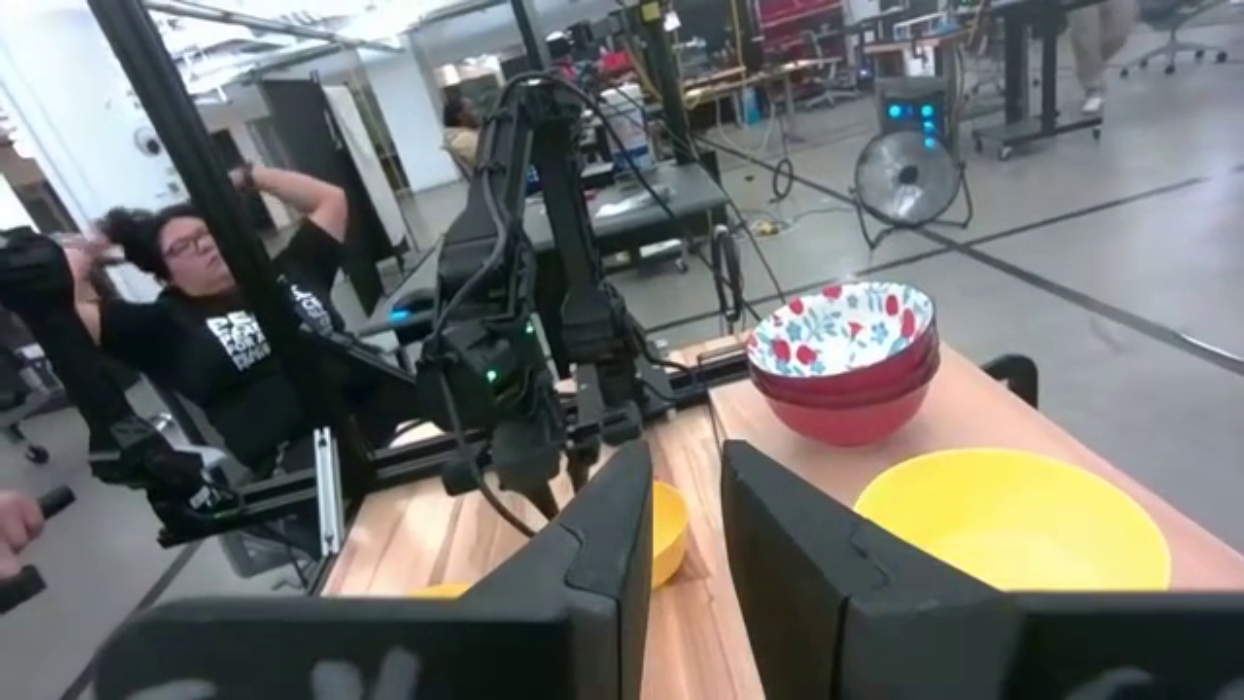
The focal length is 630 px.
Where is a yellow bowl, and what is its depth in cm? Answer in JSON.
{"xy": [667, 498], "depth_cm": 59.8}
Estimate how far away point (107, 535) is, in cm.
275.7
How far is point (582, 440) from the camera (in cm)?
58.3
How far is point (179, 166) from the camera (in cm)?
64.5
